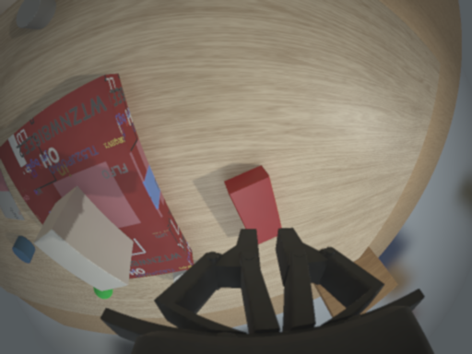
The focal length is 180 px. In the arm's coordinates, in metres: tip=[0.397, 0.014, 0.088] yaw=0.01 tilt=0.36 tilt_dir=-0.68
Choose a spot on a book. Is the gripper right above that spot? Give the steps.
Book: at (101, 168)
Spot straight below the gripper: (232, 169)
Gap right in the image ≈ -0.096 m
Gap up in the image ≈ 0.033 m
Image right, in the arm's axes = (cos(yaw), sin(yaw)) = (cos(0.01), sin(0.01)) = (1.000, 0.010)
Image up, in the arm's axes = (-sin(yaw), cos(yaw)) = (-0.010, 1.000)
Move = gap right × image right + gap up × image up = -0.096 × (1.000, 0.010) + 0.033 × (-0.010, 1.000) = (-0.096, 0.032) m
New position = tip + move = (0.397, 0.014) + (-0.096, 0.032) = (0.301, 0.046) m
Distance to move = √((-0.096)² + 0.032²) = 0.101 m
Lined up (within 0.02 m)? 0.101 ≥ 0.02, so no
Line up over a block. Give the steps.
Block: at (255, 202)
Spot straight below the gripper: (232, 169)
Gap right in the image ≈ 0.016 m
Gap up in the image ≈ -0.026 m
Image right, in the arm's axes = (cos(yaw), sin(yaw)) = (cos(0.01), sin(0.01)) = (1.000, 0.010)
Image up, in the arm's axes = (-sin(yaw), cos(yaw)) = (-0.010, 1.000)
Move = gap right × image right + gap up × image up = 0.016 × (1.000, 0.010) + (-0.026) × (-0.010, 1.000) = (0.016, -0.026) m
New position = tip + move = (0.397, 0.014) + (0.016, -0.026) = (0.413, -0.012) m
Distance to move = √(0.016² + (-0.026)²) = 0.031 m
Lined up before the move (within 0.02 m)? 0.031 ≥ 0.02, so no
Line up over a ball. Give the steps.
Ball: at (103, 293)
Spot straight below the gripper: (232, 169)
Gap right in the image ≈ -0.207 m
Gap up in the image ≈ -0.157 m
Image right, in the arm's axes = (cos(yaw), sin(yaw)) = (cos(0.01), sin(0.01)) = (1.000, 0.010)
Image up, in the arm's axes = (-sin(yaw), cos(yaw)) = (-0.010, 1.000)
Move = gap right × image right + gap up × image up = -0.207 × (1.000, 0.010) + (-0.157) × (-0.010, 1.000) = (-0.205, -0.159) m
New position = tip + move = (0.397, 0.014) + (-0.205, -0.159) = (0.192, -0.145) m
Distance to move = √((-0.205)² + (-0.159)²) = 0.259 m
Lined up before the move (within 0.02 m)? 0.259 ≥ 0.02, so no
